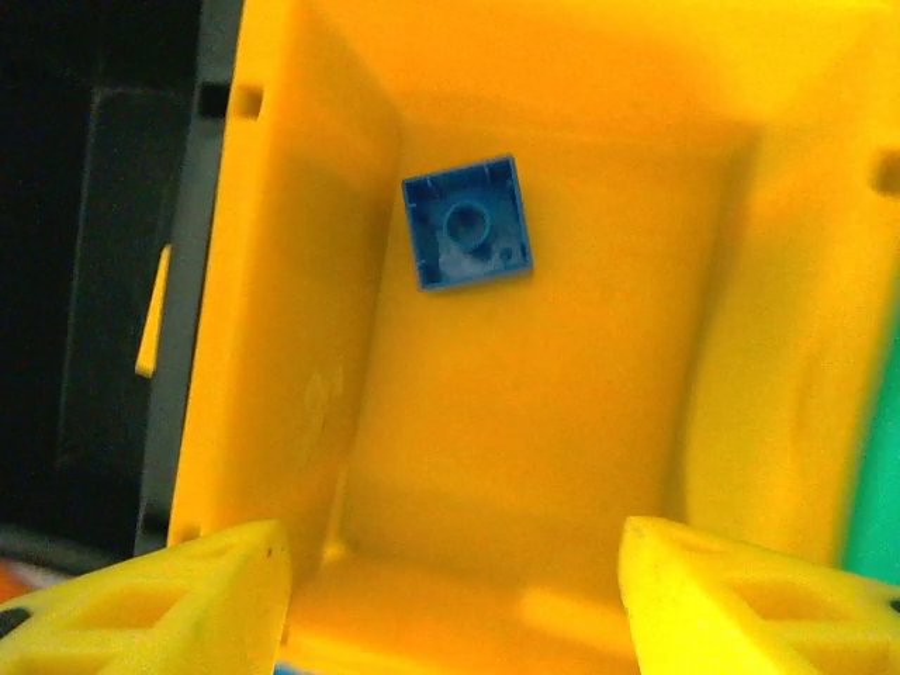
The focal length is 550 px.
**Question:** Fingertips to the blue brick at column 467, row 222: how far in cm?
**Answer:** 9.1 cm

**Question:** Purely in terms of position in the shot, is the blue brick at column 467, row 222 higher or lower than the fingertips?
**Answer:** higher

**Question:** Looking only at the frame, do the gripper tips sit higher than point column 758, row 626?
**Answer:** yes

